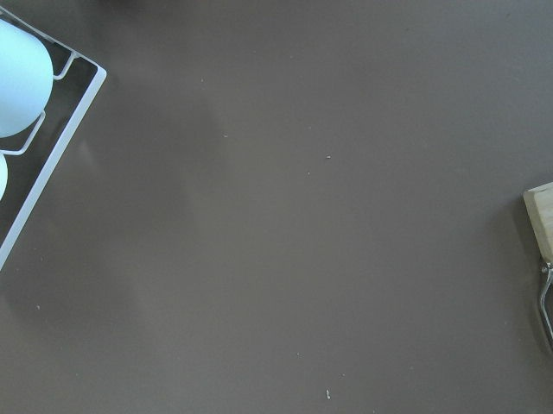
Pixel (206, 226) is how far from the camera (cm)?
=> 34.8 cm
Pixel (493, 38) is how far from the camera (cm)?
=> 34.2 cm
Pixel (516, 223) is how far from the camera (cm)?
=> 34.4 cm
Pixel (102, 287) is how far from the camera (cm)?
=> 35.0 cm
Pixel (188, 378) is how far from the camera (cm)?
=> 35.0 cm
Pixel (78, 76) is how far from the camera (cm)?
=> 34.2 cm
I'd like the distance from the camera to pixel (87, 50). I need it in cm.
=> 34.6 cm
